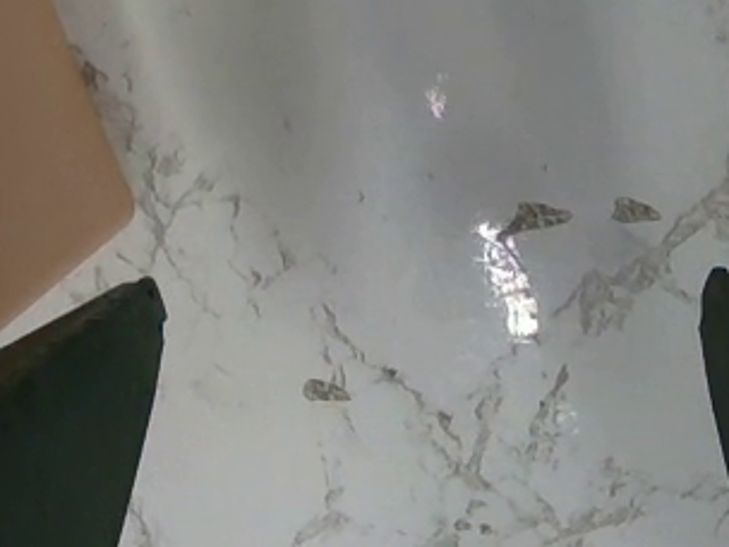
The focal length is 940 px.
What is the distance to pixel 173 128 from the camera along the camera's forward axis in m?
0.199

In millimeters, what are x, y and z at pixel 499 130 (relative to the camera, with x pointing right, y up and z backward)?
(27, 28, -184)

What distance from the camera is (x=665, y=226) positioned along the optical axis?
0.607 ft

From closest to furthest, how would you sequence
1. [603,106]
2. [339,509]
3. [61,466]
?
[61,466] < [603,106] < [339,509]

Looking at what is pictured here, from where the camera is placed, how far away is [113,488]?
0.134 metres

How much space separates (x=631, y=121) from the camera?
17.8 cm

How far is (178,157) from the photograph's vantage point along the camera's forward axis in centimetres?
20.1

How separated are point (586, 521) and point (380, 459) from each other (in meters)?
0.049

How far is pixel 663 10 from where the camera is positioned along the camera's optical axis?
0.551 feet

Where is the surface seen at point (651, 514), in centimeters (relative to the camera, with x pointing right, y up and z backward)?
(6.5, -5.4, -21.3)

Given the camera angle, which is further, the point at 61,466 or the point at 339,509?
the point at 339,509

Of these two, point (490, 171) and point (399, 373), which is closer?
point (490, 171)

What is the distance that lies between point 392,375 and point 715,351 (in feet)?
0.281

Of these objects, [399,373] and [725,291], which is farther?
[399,373]

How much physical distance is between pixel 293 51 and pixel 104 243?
5.6 centimetres

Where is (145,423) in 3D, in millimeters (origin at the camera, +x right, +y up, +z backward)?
(-33, -22, -147)

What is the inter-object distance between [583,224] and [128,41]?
0.100 m

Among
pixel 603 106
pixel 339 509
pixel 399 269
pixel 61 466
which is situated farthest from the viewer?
pixel 339 509

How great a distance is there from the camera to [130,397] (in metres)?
0.140

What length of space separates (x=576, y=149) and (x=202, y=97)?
7.7 centimetres

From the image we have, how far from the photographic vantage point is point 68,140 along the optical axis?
0.622ft

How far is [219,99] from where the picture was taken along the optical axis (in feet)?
0.637

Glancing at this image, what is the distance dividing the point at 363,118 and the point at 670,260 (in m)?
0.068
